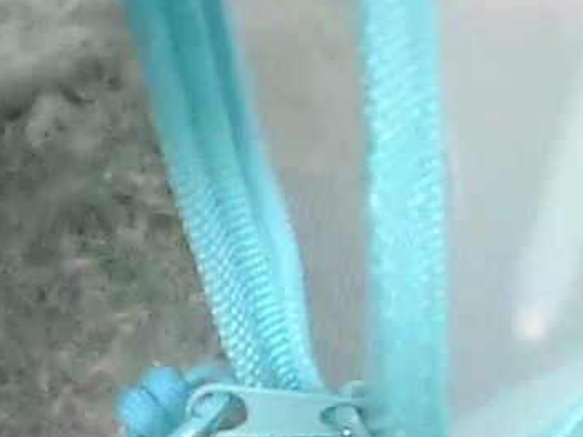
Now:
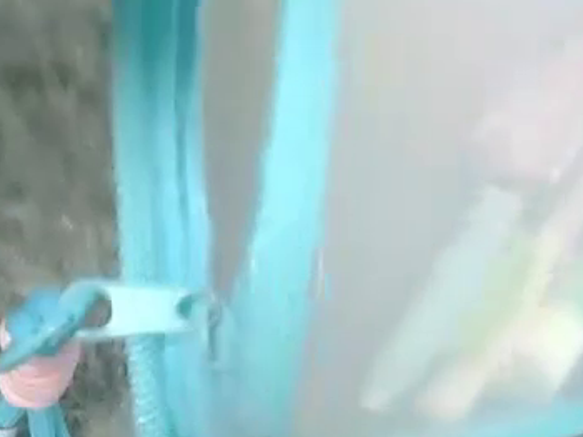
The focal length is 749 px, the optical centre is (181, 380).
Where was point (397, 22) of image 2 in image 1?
[490, 67]
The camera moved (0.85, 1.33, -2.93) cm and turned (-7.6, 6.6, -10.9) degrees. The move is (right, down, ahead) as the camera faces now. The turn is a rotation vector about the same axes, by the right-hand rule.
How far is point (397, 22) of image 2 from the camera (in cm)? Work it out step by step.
Match in image 1: (490, 67)
Lens distortion: small
With the camera's turn undone = (490, 67) rotated by (7.6, -6.6, 10.9) degrees = (472, 20)
Shift in x = 472 - 397 = 75 px
Pixels from centre = 472 - 181 = 291 px
Depth = (focal length × move right - pixels from centre × move ahead) / shift = (749 × 0.85 - 291 × (-2.93)) / 75 = (636.65 - (-852.63)) / 75 = 1489.28 / 75 = 19.9 cm
